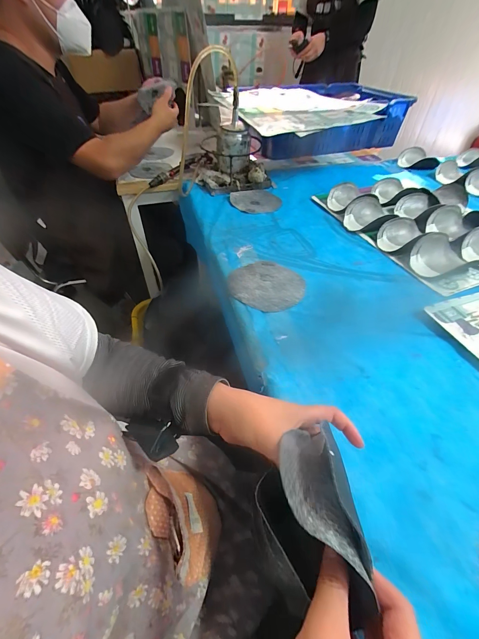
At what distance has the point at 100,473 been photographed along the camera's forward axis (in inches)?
9.79

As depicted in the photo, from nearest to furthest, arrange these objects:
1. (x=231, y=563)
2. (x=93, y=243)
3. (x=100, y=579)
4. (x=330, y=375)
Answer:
(x=100, y=579) < (x=330, y=375) < (x=231, y=563) < (x=93, y=243)

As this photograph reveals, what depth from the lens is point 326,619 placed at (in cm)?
17.2

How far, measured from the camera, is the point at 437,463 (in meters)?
0.34

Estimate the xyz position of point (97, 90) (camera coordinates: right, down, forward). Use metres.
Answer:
(-0.653, -1.050, 1.295)

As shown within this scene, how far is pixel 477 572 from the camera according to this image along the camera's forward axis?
0.892ft

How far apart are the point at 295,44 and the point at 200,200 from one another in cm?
151.8

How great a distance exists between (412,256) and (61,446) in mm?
692

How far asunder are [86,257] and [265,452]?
1033 millimetres

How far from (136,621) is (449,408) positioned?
0.44 meters

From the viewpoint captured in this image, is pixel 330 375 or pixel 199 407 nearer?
pixel 199 407

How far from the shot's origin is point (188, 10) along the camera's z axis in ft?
2.78

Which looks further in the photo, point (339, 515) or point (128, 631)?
point (128, 631)

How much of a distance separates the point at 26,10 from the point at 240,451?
1108mm

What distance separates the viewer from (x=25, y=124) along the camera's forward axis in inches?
28.92

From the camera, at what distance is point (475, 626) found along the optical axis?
9.77 inches

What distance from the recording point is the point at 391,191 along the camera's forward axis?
851 millimetres

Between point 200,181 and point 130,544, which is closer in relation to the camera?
point 130,544

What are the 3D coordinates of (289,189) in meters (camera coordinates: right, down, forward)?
(0.157, -0.409, 0.892)

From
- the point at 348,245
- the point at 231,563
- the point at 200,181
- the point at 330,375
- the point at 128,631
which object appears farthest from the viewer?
the point at 200,181

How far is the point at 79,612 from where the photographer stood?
19.0 cm

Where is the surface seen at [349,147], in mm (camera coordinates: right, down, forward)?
(472, -742, 1218)

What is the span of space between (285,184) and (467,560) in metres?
0.93
